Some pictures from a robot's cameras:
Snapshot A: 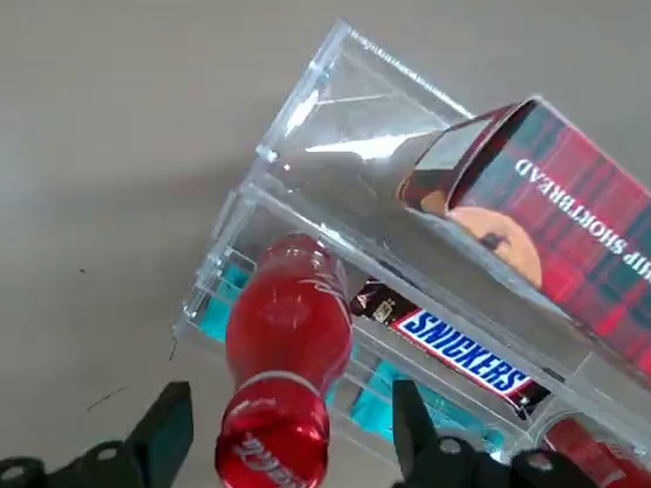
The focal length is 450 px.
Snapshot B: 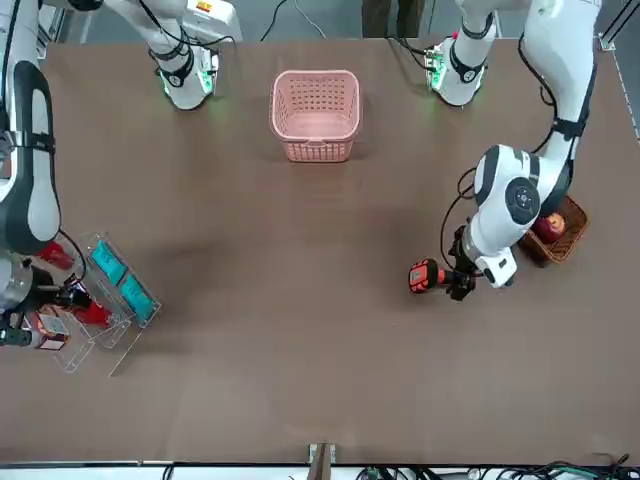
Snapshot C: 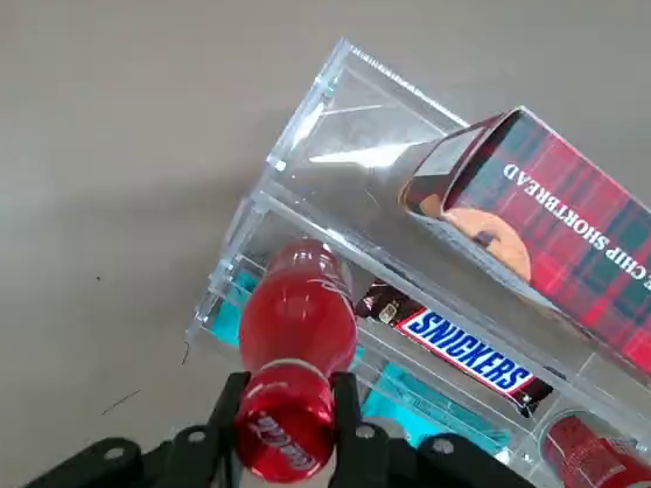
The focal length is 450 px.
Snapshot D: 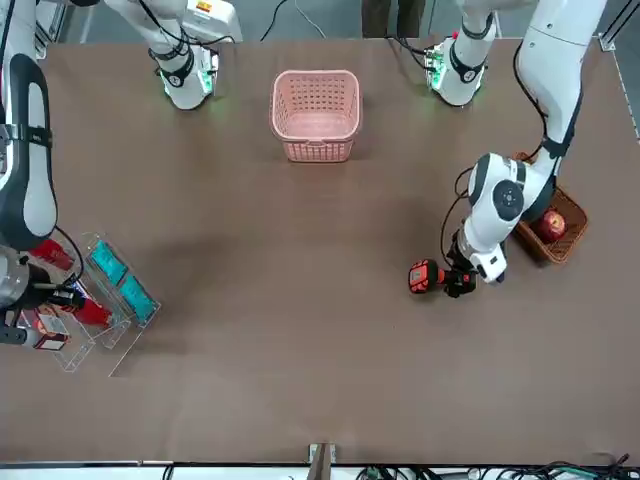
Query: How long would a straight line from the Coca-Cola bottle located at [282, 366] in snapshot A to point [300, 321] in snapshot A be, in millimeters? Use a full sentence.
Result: The direct distance between the Coca-Cola bottle located at [282, 366] in snapshot A and point [300, 321] in snapshot A works out to 25 mm.
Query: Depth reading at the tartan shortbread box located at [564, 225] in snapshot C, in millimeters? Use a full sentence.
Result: From the lens, the tartan shortbread box located at [564, 225] in snapshot C is about 136 mm away.
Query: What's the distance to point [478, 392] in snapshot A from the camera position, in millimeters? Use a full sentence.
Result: The camera sees point [478, 392] in snapshot A at a depth of 376 mm.
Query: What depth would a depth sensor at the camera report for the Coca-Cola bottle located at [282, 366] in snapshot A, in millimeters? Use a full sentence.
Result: The distance from the camera to the Coca-Cola bottle located at [282, 366] in snapshot A is 131 mm.
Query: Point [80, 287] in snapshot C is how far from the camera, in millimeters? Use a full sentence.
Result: The z-distance from the camera to point [80, 287] in snapshot C is 377 mm.
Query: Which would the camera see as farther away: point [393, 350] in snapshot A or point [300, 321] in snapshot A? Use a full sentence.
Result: Ranking point [393, 350] in snapshot A and point [300, 321] in snapshot A by depth, the farther comes out as point [393, 350] in snapshot A.
